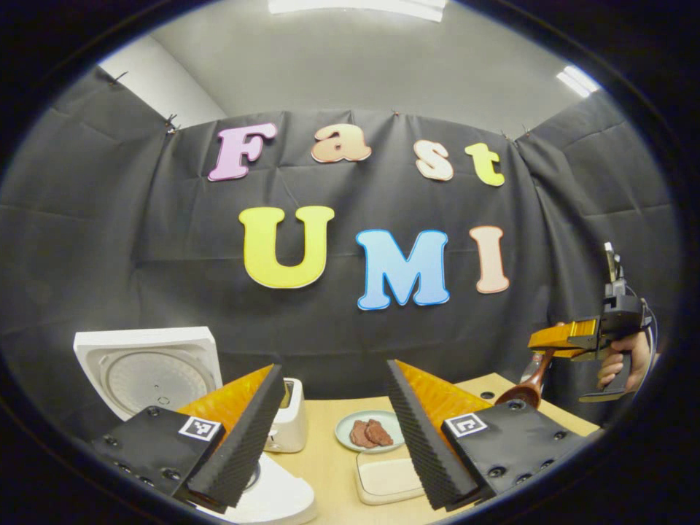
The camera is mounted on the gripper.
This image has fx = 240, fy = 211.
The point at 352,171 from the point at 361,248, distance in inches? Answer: Roughly 12.0 in.
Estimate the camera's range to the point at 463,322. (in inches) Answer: The depth is 30.4 in.
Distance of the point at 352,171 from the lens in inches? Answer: About 29.6 in.
